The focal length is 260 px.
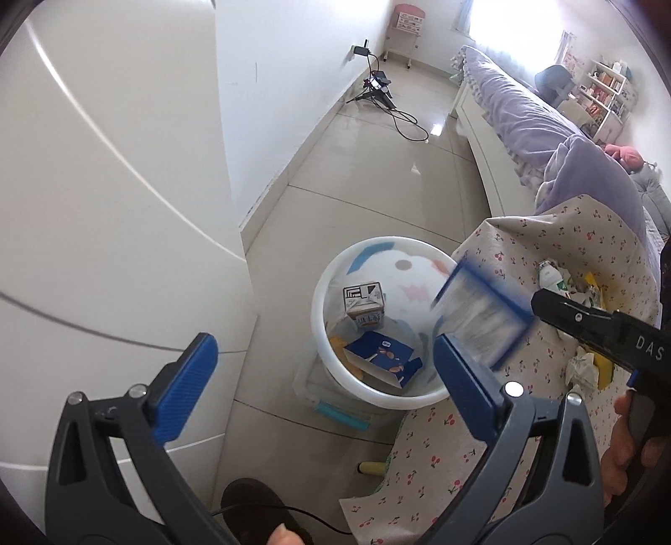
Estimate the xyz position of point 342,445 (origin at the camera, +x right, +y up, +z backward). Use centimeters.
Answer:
(3.5, -35.8, -41.6)

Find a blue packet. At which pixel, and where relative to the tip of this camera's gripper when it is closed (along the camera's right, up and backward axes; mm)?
[380,355], offset (82, -101, -227)

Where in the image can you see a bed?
(524,109)

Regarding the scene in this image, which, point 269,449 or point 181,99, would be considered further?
point 269,449

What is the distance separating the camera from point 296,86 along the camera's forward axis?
0.54 meters

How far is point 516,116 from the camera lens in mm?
529

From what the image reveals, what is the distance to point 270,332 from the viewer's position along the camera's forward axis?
52.4cm

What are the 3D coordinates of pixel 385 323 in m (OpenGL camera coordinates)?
(0.098, -0.097, -0.400)

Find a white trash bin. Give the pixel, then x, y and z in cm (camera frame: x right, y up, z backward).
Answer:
(331, 369), at (0.6, -9.2, -21.1)

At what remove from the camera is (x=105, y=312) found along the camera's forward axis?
0.10 m

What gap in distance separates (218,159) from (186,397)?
0.631ft

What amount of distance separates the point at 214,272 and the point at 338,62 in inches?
37.94

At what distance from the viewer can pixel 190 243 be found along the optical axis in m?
0.19

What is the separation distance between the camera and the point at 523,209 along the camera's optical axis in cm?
55.3

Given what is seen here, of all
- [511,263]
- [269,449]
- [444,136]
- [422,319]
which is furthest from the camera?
[444,136]

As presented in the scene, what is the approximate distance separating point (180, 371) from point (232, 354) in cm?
33.9

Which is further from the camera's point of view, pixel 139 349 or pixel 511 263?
pixel 511 263

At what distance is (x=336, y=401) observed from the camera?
1.160 feet

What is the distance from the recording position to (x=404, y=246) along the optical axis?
0.977ft

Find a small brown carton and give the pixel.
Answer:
[364, 303]

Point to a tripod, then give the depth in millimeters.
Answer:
(378, 88), 1130 millimeters

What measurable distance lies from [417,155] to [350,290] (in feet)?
2.97
